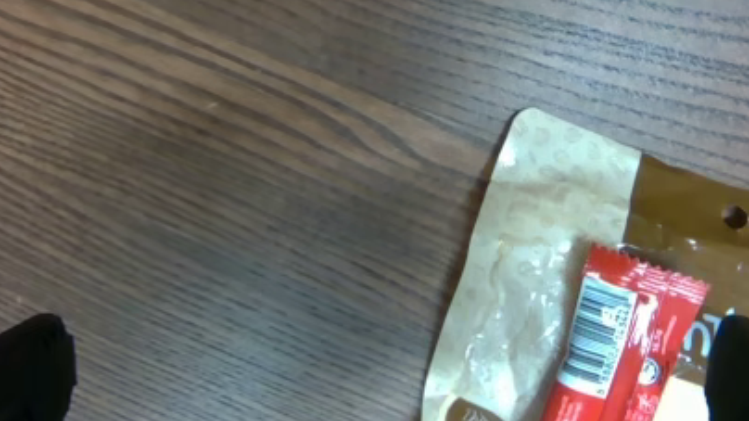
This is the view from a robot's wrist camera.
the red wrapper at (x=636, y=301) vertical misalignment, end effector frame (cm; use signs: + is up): -4.5
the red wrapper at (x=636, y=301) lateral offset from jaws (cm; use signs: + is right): 7.3
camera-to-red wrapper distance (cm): 17.1
